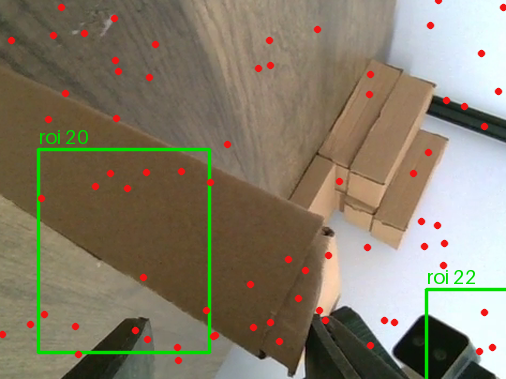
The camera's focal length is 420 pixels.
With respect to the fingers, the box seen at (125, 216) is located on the left.
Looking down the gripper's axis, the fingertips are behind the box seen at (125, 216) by 1.4 cm.
